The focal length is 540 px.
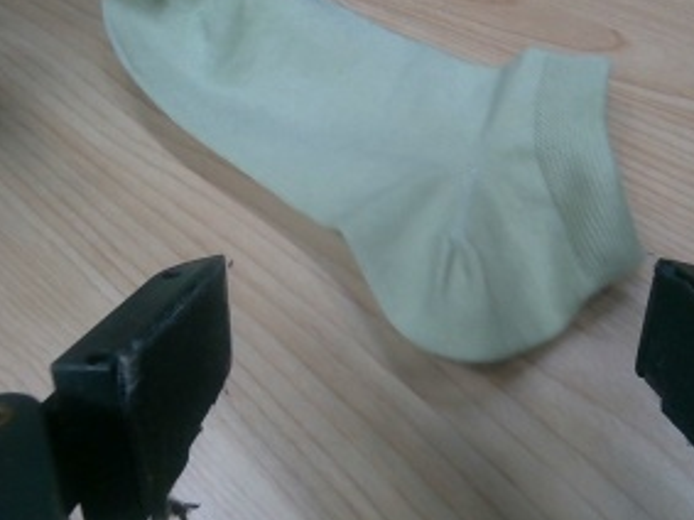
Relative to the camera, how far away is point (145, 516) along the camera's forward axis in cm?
6.9

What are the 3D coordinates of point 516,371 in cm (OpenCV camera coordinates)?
(4.3, 2.8, 13.3)

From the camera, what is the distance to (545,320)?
13.2cm

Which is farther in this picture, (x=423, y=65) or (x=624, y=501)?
(x=423, y=65)

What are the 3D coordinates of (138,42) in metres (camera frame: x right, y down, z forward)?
(-0.075, -0.079, 0.199)

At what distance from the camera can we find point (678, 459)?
0.117 m

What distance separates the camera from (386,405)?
13.6cm

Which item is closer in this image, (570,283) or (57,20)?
(570,283)

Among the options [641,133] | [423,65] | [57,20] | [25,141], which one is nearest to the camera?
[641,133]

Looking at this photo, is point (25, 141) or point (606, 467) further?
point (25, 141)

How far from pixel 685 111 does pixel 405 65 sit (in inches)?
3.61

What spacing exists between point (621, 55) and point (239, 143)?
5.12 inches

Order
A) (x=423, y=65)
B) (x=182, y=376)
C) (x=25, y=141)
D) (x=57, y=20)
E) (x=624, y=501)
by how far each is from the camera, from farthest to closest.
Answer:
(x=57, y=20), (x=25, y=141), (x=423, y=65), (x=624, y=501), (x=182, y=376)

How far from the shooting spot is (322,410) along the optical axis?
13.8 cm

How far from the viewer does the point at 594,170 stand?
13.5 cm

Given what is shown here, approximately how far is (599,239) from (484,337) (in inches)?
1.56

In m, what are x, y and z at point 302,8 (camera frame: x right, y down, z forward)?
(-0.016, -0.095, 0.202)

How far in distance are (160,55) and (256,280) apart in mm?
99

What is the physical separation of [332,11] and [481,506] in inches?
6.88

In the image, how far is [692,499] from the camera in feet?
0.370

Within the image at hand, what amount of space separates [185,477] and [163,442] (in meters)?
0.074

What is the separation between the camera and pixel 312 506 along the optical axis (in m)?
0.128

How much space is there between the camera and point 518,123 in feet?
0.484
